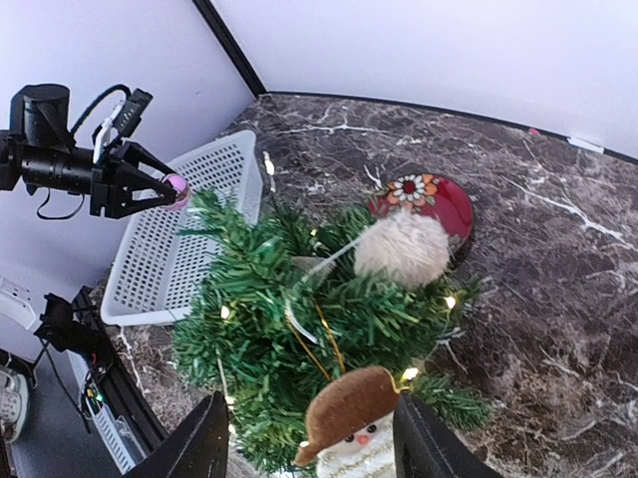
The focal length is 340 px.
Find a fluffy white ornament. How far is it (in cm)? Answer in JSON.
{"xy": [404, 246], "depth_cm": 18.1}
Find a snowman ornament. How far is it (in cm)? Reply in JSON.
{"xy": [349, 417], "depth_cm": 13.9}
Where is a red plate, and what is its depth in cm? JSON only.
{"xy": [431, 194], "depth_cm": 46.6}
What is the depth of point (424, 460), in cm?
6.6
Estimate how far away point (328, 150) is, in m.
0.623
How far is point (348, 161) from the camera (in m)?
0.584
